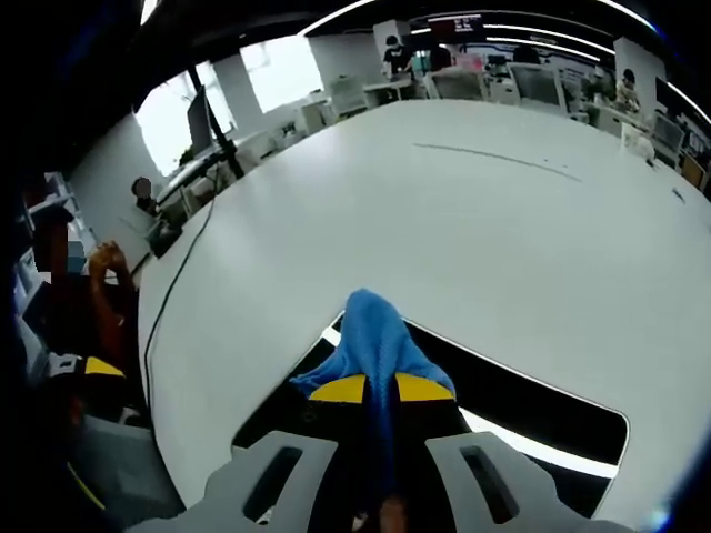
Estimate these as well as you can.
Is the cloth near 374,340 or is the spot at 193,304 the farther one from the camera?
The spot at 193,304, it's more distant.
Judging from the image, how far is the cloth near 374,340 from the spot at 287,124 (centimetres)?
About 512.4cm, straight-line.
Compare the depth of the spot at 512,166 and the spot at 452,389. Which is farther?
The spot at 512,166.
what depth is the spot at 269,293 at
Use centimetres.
I'd say 20.6cm.
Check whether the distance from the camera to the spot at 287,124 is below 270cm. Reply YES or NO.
NO
